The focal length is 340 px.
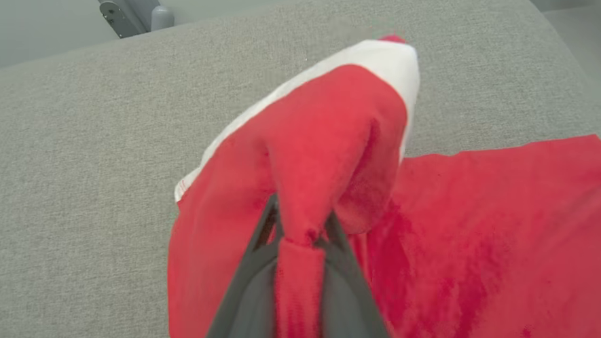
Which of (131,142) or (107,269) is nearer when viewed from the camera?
(107,269)

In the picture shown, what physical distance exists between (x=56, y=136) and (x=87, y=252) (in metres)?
0.118

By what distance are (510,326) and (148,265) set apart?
0.218m

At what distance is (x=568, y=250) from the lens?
188 mm

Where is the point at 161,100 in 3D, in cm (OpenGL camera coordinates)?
(-12.0, 5.9, -29.0)

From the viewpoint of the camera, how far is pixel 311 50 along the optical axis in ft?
0.992

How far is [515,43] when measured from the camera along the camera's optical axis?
0.288 m

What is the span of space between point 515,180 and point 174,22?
25.40 inches

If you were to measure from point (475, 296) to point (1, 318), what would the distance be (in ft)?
1.003

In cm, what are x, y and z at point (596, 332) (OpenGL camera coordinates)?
(15.3, -8.5, -17.4)

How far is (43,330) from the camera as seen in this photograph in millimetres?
214

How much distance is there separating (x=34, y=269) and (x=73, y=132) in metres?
0.117

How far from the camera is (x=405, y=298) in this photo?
0.183 m

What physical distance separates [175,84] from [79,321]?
199 mm

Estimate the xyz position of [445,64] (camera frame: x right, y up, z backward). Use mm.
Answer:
(119, 85, -281)

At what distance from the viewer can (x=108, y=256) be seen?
0.231 meters

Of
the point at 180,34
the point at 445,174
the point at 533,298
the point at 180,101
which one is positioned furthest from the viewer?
the point at 180,34

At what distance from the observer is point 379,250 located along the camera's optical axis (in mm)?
195

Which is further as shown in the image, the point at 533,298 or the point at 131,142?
the point at 131,142

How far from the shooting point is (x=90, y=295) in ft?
0.726

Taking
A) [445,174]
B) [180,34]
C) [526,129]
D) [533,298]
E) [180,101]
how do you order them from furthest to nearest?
[180,34]
[180,101]
[526,129]
[445,174]
[533,298]

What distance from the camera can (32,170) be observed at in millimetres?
268

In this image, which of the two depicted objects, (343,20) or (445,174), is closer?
(445,174)
